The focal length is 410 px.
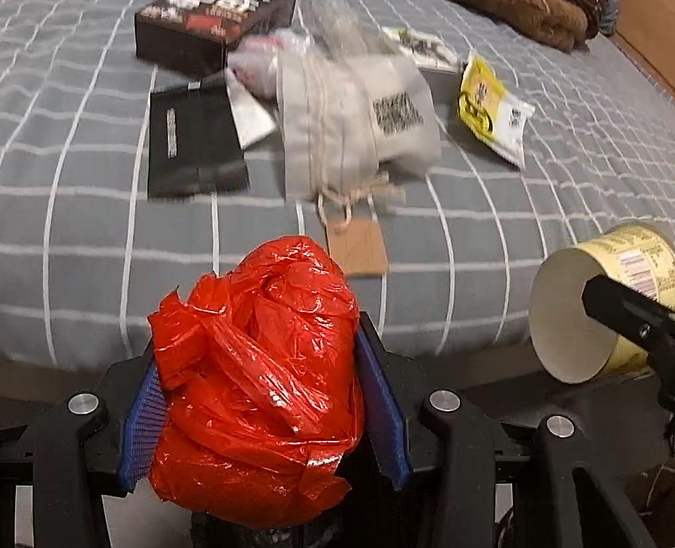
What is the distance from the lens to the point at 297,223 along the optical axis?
23.3 centimetres

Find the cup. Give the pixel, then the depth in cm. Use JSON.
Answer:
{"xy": [566, 322], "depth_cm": 16.4}

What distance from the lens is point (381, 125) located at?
0.24 meters

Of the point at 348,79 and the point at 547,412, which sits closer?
the point at 348,79

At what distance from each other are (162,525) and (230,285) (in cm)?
63.0

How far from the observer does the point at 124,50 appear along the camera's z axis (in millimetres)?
282

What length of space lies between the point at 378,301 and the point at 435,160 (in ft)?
0.34

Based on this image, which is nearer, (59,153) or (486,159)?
(59,153)

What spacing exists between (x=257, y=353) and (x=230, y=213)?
14.4 cm

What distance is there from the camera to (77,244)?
0.19 m

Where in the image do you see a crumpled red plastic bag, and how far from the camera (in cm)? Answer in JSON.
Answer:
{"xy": [258, 383], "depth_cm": 9.2}

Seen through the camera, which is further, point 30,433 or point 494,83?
point 494,83

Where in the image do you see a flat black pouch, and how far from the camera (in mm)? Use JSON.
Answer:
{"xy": [194, 140], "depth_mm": 240}

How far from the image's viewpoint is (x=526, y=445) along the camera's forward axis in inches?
2.95

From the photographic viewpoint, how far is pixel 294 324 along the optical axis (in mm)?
103

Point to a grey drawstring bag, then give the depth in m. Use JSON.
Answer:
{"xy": [359, 119], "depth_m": 0.235}

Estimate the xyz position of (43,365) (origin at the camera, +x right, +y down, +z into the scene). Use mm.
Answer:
(-174, 62, 196)

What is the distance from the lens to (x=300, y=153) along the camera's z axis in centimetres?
22.7

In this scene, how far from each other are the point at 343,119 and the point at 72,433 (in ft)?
0.72

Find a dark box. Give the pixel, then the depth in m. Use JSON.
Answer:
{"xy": [214, 18], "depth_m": 0.263}

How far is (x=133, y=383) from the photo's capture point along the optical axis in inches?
3.08

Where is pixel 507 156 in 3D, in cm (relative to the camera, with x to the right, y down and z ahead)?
(14.7, -9.3, 31.2)

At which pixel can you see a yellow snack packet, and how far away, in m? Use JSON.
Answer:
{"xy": [491, 106], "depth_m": 0.334}
